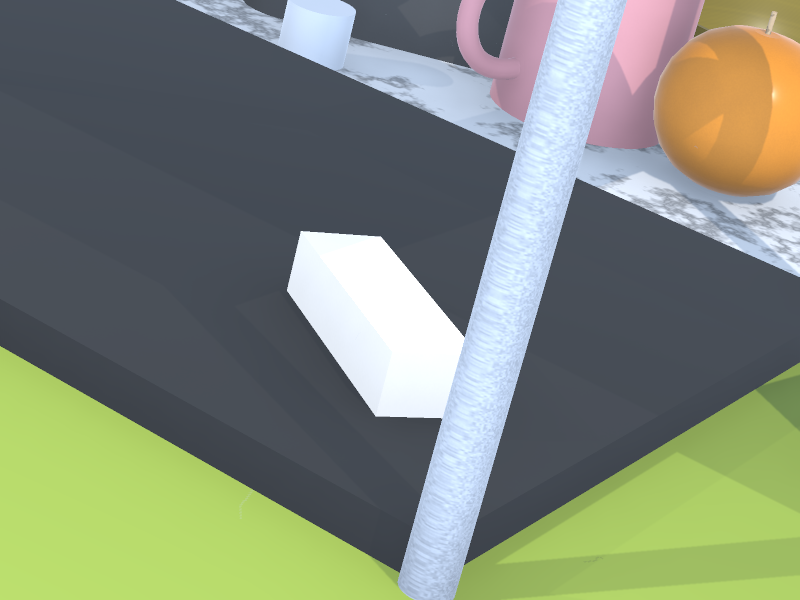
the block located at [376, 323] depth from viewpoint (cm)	62.9
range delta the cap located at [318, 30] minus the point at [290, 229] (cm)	20.9
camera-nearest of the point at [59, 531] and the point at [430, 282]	point at [59, 531]
